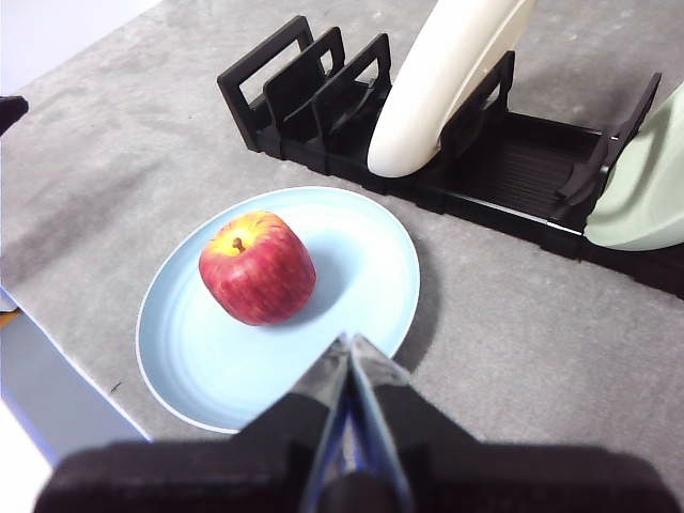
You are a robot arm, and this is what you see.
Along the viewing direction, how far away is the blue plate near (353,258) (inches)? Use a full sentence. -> In this image, the depth of the blue plate near (353,258) is roughly 14.2 in.
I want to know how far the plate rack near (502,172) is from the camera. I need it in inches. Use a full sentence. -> The z-distance from the camera to the plate rack near (502,172) is 15.3 in.
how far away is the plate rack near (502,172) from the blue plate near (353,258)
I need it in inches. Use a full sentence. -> Measured point to point, the blue plate near (353,258) and the plate rack near (502,172) are 5.6 in apart.
